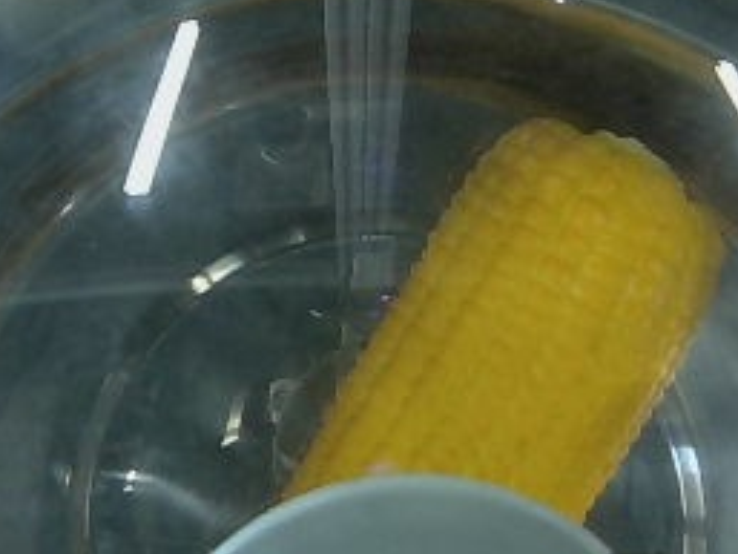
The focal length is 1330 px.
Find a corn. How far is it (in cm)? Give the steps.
Position in the image: (538, 320)
Opposite edges: (403, 285), (642, 428)
Size in pixels = √((642 - 403)² + (428 - 285)²) = 279 px
Physical size ≈ 5.0 cm
Distance from the camera = focal length · physical size / size in pixels = 1330 · 5.0 / 279 = 23.8 cm
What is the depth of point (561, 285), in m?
0.230
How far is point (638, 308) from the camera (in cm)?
23.0
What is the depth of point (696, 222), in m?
0.237
